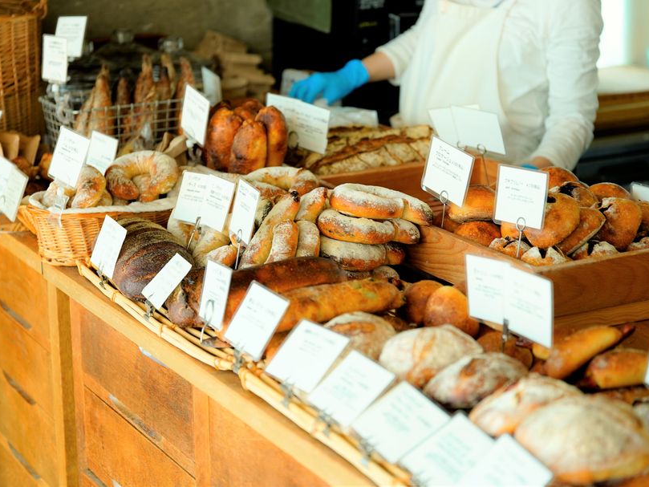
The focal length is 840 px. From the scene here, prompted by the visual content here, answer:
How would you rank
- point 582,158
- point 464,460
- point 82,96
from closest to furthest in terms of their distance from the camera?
point 464,460, point 82,96, point 582,158

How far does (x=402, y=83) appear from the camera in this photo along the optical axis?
370 centimetres

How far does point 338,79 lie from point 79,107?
1168 mm

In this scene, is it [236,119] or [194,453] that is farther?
[236,119]

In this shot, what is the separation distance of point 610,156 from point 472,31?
109 cm

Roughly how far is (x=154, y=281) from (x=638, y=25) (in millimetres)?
3681

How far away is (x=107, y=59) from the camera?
11.2ft

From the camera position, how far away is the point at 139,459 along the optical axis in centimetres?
197

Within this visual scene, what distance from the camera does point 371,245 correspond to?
5.98ft

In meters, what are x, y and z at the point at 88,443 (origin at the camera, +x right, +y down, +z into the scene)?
(-0.63, 0.53, 2.23)

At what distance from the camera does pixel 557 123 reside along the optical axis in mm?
2995

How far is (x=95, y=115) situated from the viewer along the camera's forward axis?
2692 mm

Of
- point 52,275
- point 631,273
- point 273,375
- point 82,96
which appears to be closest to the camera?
point 273,375

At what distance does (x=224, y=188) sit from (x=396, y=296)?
0.51 m

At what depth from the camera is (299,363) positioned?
4.55 ft

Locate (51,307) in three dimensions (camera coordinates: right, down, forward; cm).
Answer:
(-73, 17, 225)

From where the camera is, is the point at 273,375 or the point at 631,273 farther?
the point at 631,273

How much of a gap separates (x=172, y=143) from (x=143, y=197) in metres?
0.42

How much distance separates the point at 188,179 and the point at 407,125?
1.67 meters

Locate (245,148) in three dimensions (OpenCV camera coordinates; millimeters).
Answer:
(-226, -272, 2388)

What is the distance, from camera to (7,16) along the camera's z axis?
2839 mm

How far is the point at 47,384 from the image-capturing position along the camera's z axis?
94.1 inches

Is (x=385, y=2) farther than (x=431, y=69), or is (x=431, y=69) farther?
(x=385, y=2)
